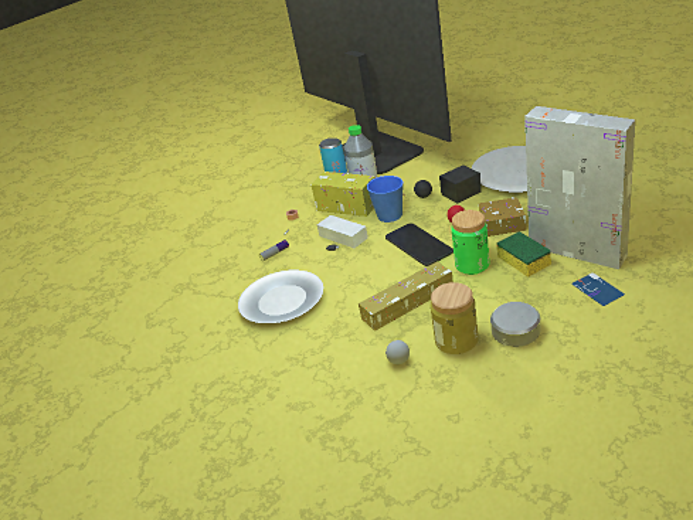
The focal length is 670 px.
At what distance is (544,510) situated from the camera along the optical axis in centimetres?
86.4

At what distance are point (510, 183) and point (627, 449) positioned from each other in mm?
786

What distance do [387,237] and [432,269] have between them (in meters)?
0.203

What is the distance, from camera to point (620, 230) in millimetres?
1179

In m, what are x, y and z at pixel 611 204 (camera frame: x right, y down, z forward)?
(0.476, -0.099, 1.162)

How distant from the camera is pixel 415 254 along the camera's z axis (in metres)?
1.378

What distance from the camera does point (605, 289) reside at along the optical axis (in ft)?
3.898

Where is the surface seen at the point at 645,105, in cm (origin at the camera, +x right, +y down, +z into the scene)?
(84.4, -43.8, 179.6)

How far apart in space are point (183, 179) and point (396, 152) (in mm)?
568

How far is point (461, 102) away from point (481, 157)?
1.368ft

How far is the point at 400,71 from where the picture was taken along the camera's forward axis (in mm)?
1565

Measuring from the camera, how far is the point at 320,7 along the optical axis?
170.0cm

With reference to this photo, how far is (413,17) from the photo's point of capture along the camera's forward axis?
144.2 centimetres

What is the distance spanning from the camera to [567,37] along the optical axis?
7.776 feet

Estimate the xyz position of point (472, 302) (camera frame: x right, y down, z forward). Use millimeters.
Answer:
(205, 70, 1091)

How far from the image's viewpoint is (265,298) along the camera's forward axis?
1.354 metres

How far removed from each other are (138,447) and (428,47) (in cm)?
95.5
